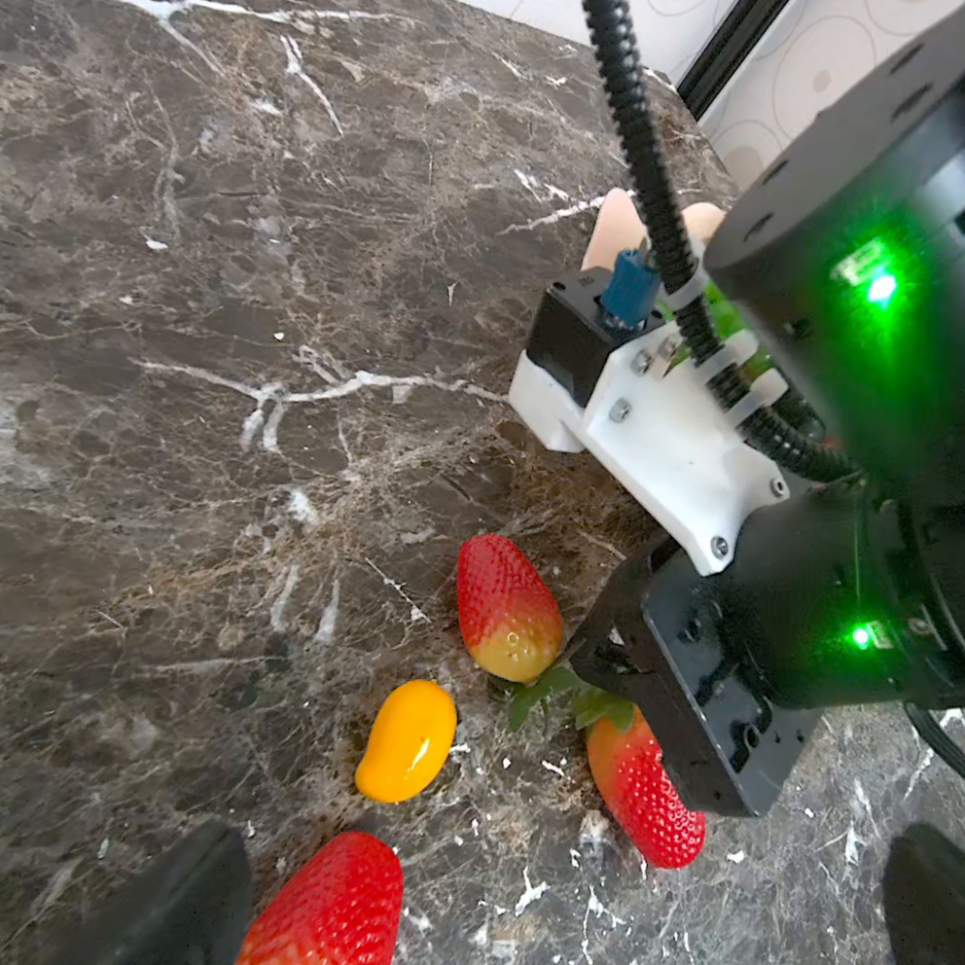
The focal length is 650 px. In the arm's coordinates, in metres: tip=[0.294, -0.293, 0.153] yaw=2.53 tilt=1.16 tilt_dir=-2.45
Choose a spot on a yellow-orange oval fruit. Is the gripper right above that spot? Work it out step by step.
Yellow-orange oval fruit: at (408, 748)
Going straight down, the gripper lands at: (329, 927)
Error right in the image ≈ 0.018 m
Error up in the image ≈ 0.047 m
Image right, in the arm's axes = (cos(yaw), sin(yaw)) = (cos(2.53), sin(2.53)) = (-0.819, 0.574)
Image up, in the arm's axes = (-sin(yaw), cos(yaw)) = (-0.574, -0.819)
Move = error right × image right + error up × image up = 0.018 × (-0.819, 0.574) + 0.047 × (-0.574, -0.819) = (-0.042, -0.028) m
Goal = tip + move = (0.294, -0.293) + (-0.042, -0.028) = (0.252, -0.321) m
Length of the move = √((-0.042)² + (-0.028)²) = 0.050 m
Lined up (within 0.02 m)? 0.050 ≥ 0.02, so no
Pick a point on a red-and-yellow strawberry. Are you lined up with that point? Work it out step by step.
Red-and-yellow strawberry: at (505, 606)
Going straight down, the gripper lands at: (329, 927)
Error right in the image ≈ 0.046 m
Error up in the image ≈ 0.097 m
Image right, in the arm's axes = (cos(yaw), sin(yaw)) = (cos(2.53), sin(2.53)) = (-0.819, 0.574)
Image up, in the arm's axes = (-sin(yaw), cos(yaw)) = (-0.574, -0.819)
Move = error right × image right + error up × image up = 0.046 × (-0.819, 0.574) + 0.097 × (-0.574, -0.819) = (-0.093, -0.053) m
Goal = tip + move = (0.294, -0.293) + (-0.093, -0.053) = (0.201, -0.346) m
Length of the move = √((-0.093)² + (-0.053)²) = 0.107 m
Lined up (within 0.02 m)? 0.107 ≥ 0.02, so no
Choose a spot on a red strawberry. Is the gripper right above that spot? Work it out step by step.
Red strawberry: at (666, 829)
Going straight down, the gripper lands at: (329, 927)
Error right in the image ≈ 0.124 m
Error up in the image ≈ 0.033 m
Image right, in the arm's axes = (cos(yaw), sin(yaw)) = (cos(2.53), sin(2.53)) = (-0.819, 0.574)
Image up, in the arm's axes = (-sin(yaw), cos(yaw)) = (-0.574, -0.819)
Move = error right × image right + error up × image up = 0.124 × (-0.819, 0.574) + 0.033 × (-0.574, -0.819) = (-0.120, 0.044) m
Goal = tip + move = (0.294, -0.293) + (-0.120, 0.044) = (0.174, -0.249) m
Length of the move = √((-0.120)² + 0.044²) = 0.128 m
Lined up (within 0.02 m)? 0.128 ≥ 0.02, so no
